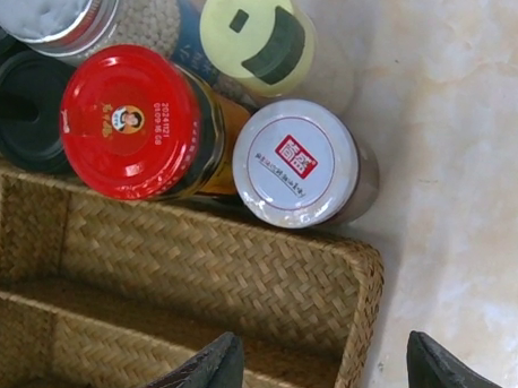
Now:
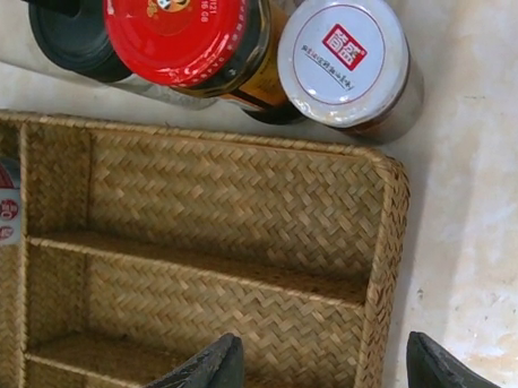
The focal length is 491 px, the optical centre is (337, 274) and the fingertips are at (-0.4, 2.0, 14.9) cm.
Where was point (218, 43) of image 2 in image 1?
[172, 164]
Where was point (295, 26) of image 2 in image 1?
[249, 135]
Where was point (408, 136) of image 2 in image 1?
[365, 216]
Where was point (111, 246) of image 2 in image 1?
[80, 303]
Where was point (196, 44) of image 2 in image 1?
[150, 164]
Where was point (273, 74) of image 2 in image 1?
[229, 174]
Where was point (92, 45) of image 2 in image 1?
[49, 149]
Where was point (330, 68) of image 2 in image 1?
[283, 176]
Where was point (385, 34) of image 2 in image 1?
[334, 147]
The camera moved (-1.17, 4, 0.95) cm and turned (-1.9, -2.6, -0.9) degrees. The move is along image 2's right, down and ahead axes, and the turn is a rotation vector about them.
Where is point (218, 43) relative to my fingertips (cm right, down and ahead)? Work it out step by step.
In image 1: (172, 164)
Lens distortion: small
Corrected for the turn = (172, 164) rotated by (1.9, 2.6, 0.9) degrees = (197, 146)
Shift in y = 146 - 43 = 103 px
Pixels from centre = 146 - 274 = -128 px
Depth = (focal length * move down - pixels from centre * move ahead) / shift = (491 * 4 - (-128) * 0.95) / 103 = (1964 - (-121.6)) / 103 = 2085.6 / 103 = 20.2 cm
Right of the camera = (x - centre x) * depth / focal length = (218 - 337) * 20.2 / 491 = -4.9 cm
Down from the camera = (y - centre y) * depth / focal length = (43 - 274) * 20.2 / 491 = -9.5 cm
Offset = (right, down, depth) - fingertips = (-4.9, -9.5, 20.2) - (-0.4, 2.0, 14.9) = (-4.5, -11.5, 5.3) cm
Is that point where the fingertips would close? no
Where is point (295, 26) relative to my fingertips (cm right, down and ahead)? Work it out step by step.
In image 1: (249, 135)
Lens distortion: small
Corrected for the turn = (249, 135) rotated by (1.9, 2.6, 0.9) degrees = (273, 117)
Shift in y = 117 - 26 = 91 px
Pixels from centre = 117 - 274 = -157 px
Depth = (focal length * move down - pixels from centre * move ahead) / shift = (491 * 4 - (-157) * 0.95) / 91 = (1964 - (-149.15)) / 91 = 2113.15 / 91 = 23.2 cm
Right of the camera = (x - centre x) * depth / focal length = (295 - 337) * 23.2 / 491 = -2.0 cm
Down from the camera = (y - centre y) * depth / focal length = (26 - 274) * 23.2 / 491 = -11.7 cm
Offset = (right, down, depth) - fingertips = (-2.0, -11.7, 23.2) - (-0.4, 2.0, 14.9) = (-1.6, -13.7, 8.3) cm
Is that point where the fingertips would close? no
